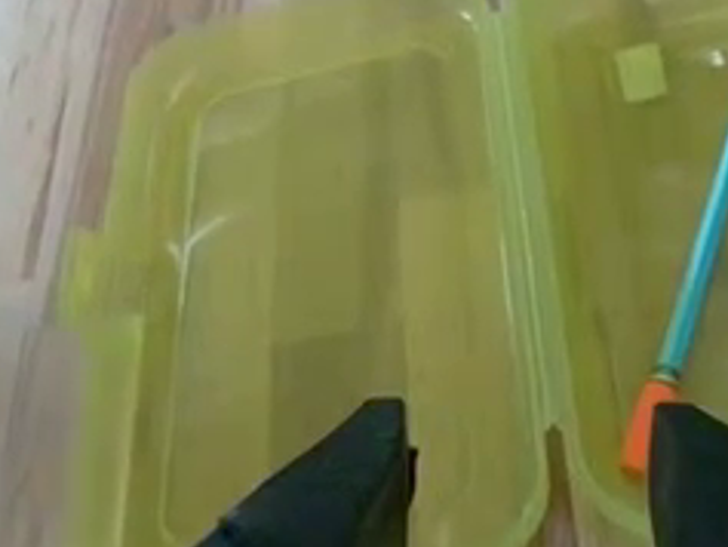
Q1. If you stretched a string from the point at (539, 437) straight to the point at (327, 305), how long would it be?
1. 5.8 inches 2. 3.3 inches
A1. 2

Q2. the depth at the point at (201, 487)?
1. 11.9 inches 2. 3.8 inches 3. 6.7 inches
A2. 1

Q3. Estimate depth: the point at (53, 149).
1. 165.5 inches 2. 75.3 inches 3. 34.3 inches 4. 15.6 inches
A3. 4

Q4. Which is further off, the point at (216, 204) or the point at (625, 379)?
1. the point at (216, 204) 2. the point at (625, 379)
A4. 1

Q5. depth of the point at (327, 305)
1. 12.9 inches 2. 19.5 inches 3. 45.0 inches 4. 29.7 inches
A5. 1

